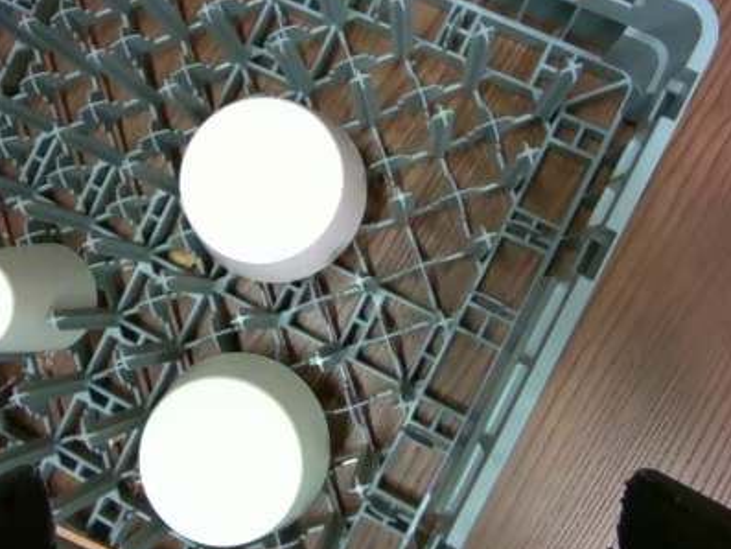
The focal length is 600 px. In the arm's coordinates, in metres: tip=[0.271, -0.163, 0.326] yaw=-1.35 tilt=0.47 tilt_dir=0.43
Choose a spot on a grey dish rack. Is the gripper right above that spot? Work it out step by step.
Grey dish rack: pixel (505, 69)
Spot straight below the gripper: (382, 344)
Offset right in the image: about 0.085 m
Offset up in the image: about 0.194 m
Image right, in the arm's axes = (cos(yaw), sin(yaw)) = (cos(-1.35), sin(-1.35)) = (0.219, -0.976)
Image up, in the arm's axes = (-sin(yaw), cos(yaw)) = (0.976, 0.219)
Move = offset right * image right + offset up * image up = 0.085 * (0.219, -0.976) + 0.194 * (0.976, 0.219) = (0.208, -0.040) m
Target = tip + move = (0.271, -0.163) + (0.208, -0.040) = (0.479, -0.203) m
Distance to move = sqrt(0.208^2 + (-0.040)^2) = 0.212 m
Lined up (within 0.02 m)? 0.212 >= 0.02, so no
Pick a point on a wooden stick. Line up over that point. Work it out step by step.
Wooden stick: pixel (94, 548)
Spot straight below the gripper: (382, 344)
Offset right in the image: about -0.198 m
Offset up in the image: about -0.145 m
Image right, in the arm's axes = (cos(yaw), sin(yaw)) = (cos(-1.35), sin(-1.35)) = (0.219, -0.976)
Image up, in the arm's axes = (-sin(yaw), cos(yaw)) = (0.976, 0.219)
Move = offset right * image right + offset up * image up = -0.198 * (0.219, -0.976) + (-0.145) * (0.976, 0.219) = (-0.185, 0.161) m
Target = tip + move = (0.271, -0.163) + (-0.185, 0.161) = (0.086, -0.002) m
Distance to move = sqrt((-0.185)^2 + 0.161^2) = 0.245 m
Lined up before moving (within 0.02 m)? 0.245 >= 0.02, so no
